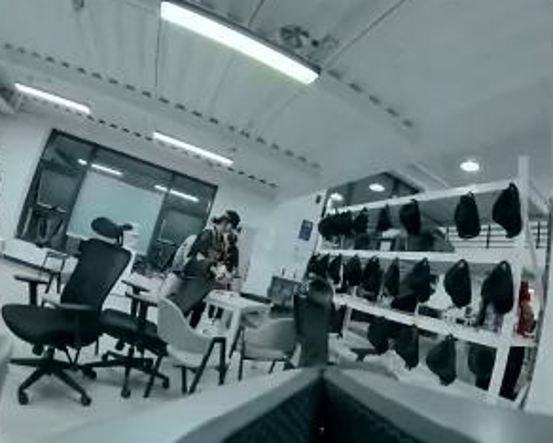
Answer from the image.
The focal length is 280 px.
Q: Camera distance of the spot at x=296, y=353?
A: approx. 1.92 metres
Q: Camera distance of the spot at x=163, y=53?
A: approx. 2.66 metres
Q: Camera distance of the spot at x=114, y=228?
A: approx. 1.93 metres
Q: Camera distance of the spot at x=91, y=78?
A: approx. 3.34 metres
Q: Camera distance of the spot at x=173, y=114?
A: approx. 3.76 metres
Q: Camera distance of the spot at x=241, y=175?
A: approx. 5.39 metres
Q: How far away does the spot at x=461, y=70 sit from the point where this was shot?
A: approx. 1.79 metres
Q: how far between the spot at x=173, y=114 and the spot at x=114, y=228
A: approx. 2.39 metres
